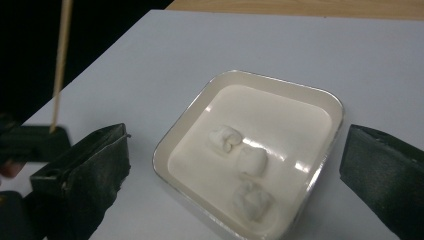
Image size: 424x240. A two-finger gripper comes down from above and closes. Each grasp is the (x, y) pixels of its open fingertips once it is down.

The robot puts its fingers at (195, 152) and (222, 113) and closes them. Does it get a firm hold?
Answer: No

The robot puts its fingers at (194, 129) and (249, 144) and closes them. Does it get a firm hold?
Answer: No

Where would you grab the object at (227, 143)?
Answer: [[208, 153], [241, 124]]

